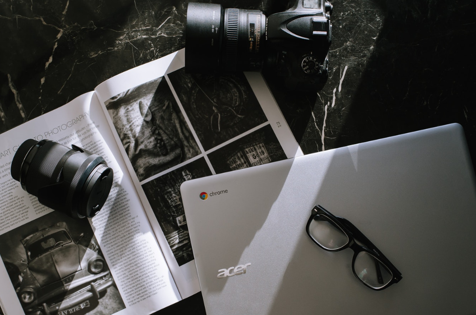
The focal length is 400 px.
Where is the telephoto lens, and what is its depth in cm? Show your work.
Location: (63, 176)
Endpoints: (13, 156), (107, 196)
Size in the image = sqrt((107 - 13)^2 + (196 - 156)^2) = 102 px
Real size: about 12.7 cm
Depth = focal length * real size / size in the image = 400 * 12.7 / 102 = 49.8 cm
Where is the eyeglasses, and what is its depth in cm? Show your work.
Location: (358, 243)
Endpoints: (311, 214), (393, 283)
Size in the image = sqrt((393 - 311)^2 + (283 - 214)^2) = 107 px
Real size: about 12.8 cm
Depth = focal length * real size / size in the image = 400 * 12.8 / 107 = 47.9 cm
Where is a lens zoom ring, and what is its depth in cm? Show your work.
Location: (231, 39)
Endpoints: (230, 70), (232, 8)
Size in the image = sqrt((232 - 230)^2 + (70 - 8)^2) = 62 px
Real size: about 8.0 cm
Depth = focal length * real size / size in the image = 400 * 8.0 / 62 = 51.6 cm
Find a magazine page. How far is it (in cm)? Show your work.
Location: (189, 141)
Endpoints: (181, 294), (202, 76)
Size in the image = sqrt((202 - 181)^2 + (294 - 76)^2) = 219 px
Real size: about 30.8 cm
Depth = focal length * real size / size in the image = 400 * 30.8 / 219 = 56.3 cm
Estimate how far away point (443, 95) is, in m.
0.56
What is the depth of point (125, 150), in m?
0.56
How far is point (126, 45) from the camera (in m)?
0.57
